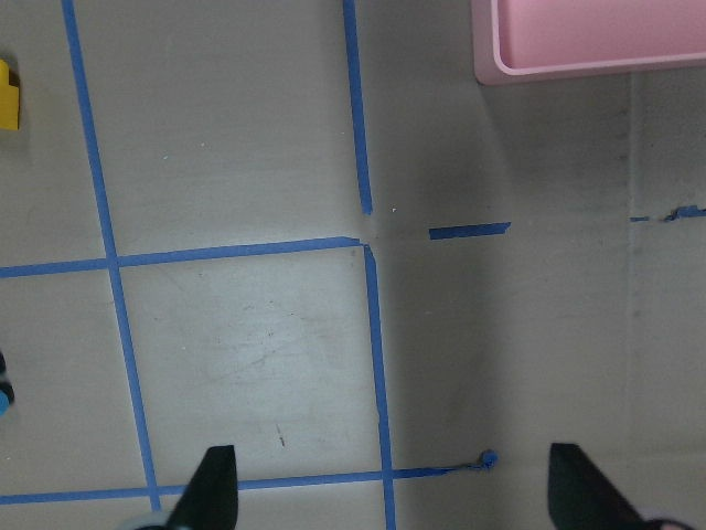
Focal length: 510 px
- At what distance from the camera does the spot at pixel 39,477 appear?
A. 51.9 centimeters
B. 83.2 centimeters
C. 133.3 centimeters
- A
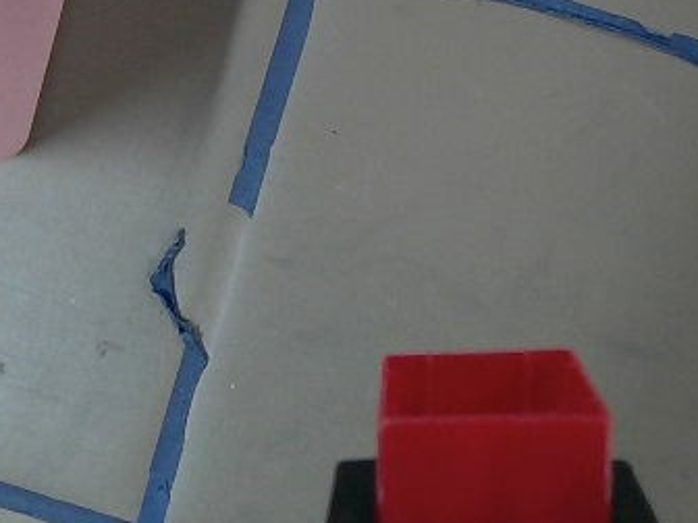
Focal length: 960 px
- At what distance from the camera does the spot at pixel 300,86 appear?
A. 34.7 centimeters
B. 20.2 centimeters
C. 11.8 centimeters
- A
